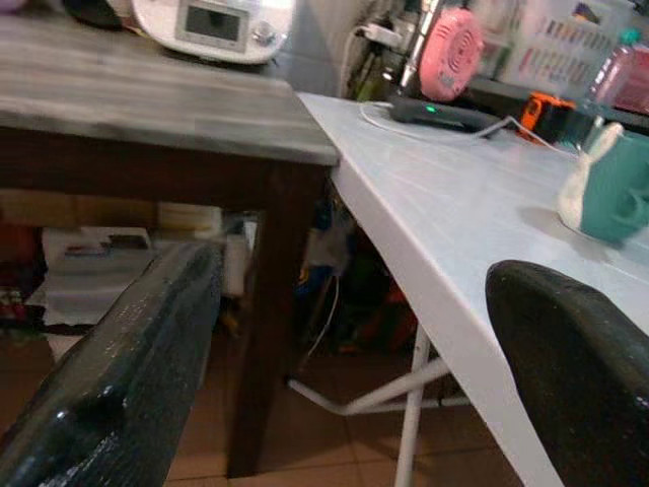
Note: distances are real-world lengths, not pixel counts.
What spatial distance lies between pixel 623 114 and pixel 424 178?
77.9 cm

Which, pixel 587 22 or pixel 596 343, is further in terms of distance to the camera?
pixel 587 22

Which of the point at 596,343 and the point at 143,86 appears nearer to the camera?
the point at 596,343

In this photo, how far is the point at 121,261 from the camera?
0.895 metres

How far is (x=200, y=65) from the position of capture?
0.702 meters

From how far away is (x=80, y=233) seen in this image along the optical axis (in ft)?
2.931

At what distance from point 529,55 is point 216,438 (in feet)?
3.325

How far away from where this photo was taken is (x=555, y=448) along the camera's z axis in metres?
0.076

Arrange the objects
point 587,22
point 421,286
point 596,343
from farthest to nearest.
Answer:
point 587,22
point 421,286
point 596,343

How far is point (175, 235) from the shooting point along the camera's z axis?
0.977m

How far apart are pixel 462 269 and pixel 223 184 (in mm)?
280

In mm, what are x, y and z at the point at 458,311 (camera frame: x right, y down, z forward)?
(82, 43, 259)

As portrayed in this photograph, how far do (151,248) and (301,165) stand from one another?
2.023ft

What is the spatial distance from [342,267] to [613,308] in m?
0.843

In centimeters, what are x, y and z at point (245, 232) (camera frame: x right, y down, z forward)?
(-20.2, -2.7, 102.7)

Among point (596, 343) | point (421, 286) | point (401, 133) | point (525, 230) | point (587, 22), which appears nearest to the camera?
point (596, 343)

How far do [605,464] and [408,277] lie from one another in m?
0.255

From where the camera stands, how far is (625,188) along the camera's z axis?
1.147 ft

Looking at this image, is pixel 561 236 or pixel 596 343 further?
pixel 561 236

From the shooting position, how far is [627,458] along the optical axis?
0.198ft

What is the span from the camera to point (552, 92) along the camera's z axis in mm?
865

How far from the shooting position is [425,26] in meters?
0.725

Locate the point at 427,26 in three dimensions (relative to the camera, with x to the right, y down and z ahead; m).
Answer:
(0.175, -0.380, 0.720)
